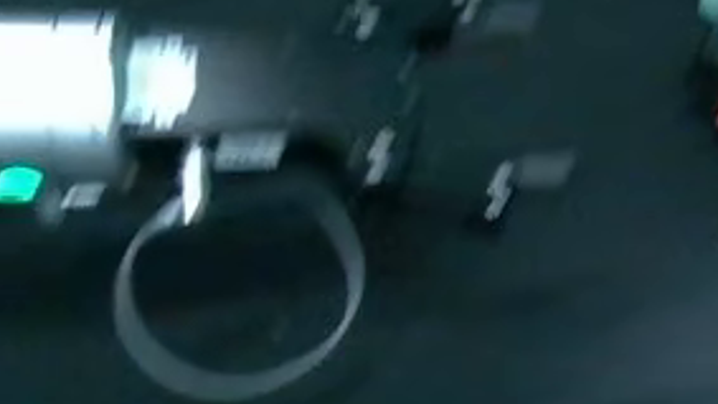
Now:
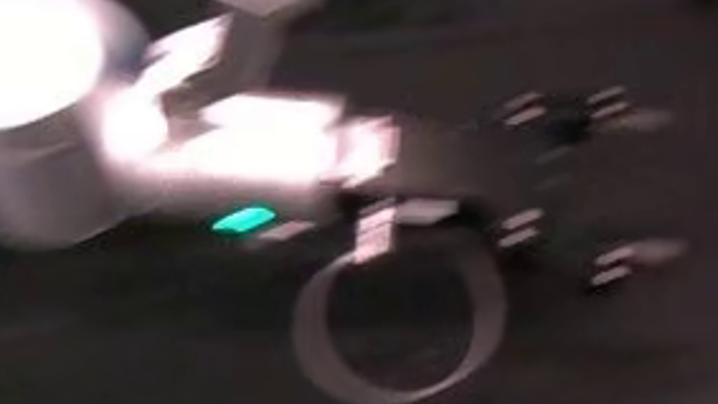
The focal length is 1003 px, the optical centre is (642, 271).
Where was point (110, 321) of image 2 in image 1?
out of view
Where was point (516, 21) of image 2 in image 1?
out of view
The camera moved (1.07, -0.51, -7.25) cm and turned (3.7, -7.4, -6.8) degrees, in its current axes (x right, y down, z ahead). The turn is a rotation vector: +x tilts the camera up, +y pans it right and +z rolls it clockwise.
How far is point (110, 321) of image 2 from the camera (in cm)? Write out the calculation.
In image 1: out of view, so can't triangulate
Depth ≈ 50.3 cm
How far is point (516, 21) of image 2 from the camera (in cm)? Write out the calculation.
In image 1: out of view, so can't triangulate
Depth ≈ 85.3 cm
